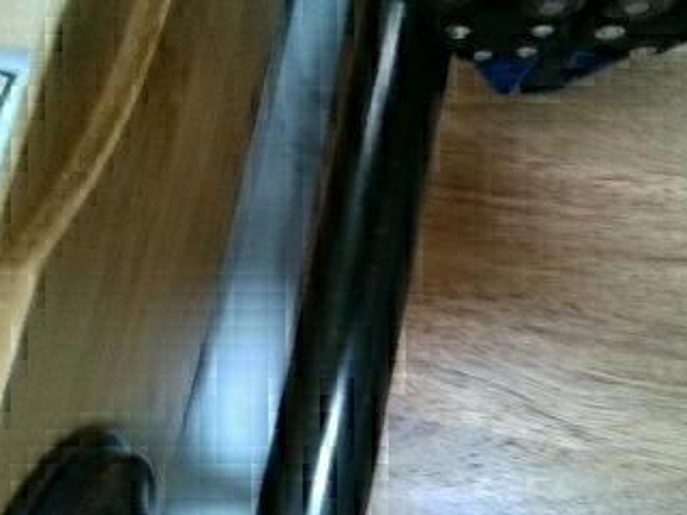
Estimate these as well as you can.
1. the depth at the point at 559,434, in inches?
7.4in
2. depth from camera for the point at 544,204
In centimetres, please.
20.2cm
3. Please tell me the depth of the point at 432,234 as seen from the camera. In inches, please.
8.0in
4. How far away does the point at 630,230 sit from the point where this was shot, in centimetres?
19.8cm
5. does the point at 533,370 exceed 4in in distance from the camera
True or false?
true
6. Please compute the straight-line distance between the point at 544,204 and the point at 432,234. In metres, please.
0.036m
